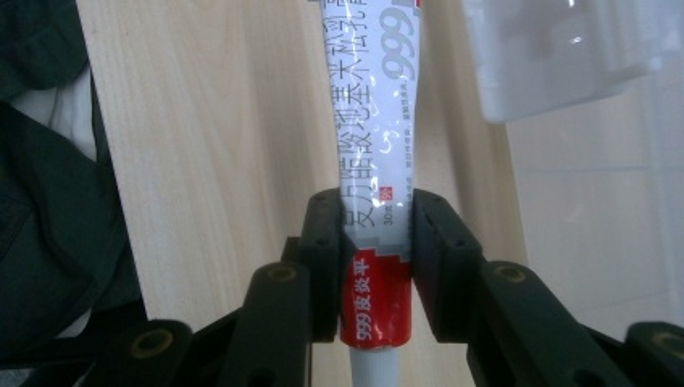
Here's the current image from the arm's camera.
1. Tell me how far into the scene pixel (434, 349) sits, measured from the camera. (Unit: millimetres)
In camera coordinates, pixel (434, 349) has a depth of 207 mm.
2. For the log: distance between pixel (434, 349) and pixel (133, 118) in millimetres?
A string stretched from pixel (434, 349) to pixel (133, 118) would measure 211 mm.
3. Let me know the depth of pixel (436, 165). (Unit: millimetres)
From the viewpoint of this photo, pixel (436, 165) is 199 mm away.
